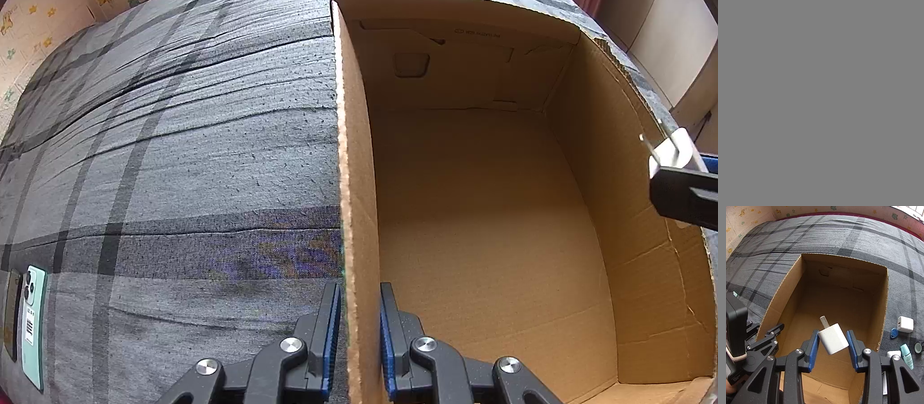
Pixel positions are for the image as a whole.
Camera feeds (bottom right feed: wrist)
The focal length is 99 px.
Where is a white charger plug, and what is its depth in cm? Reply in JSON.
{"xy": [833, 338], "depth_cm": 10.1}
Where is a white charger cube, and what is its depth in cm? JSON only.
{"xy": [905, 324], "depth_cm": 22.4}
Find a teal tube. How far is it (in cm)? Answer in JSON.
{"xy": [907, 356], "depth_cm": 19.1}
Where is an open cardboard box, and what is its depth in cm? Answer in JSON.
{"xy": [884, 308], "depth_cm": 15.4}
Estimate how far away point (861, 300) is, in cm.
27.9
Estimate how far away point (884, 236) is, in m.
0.420
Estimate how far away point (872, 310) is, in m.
0.257
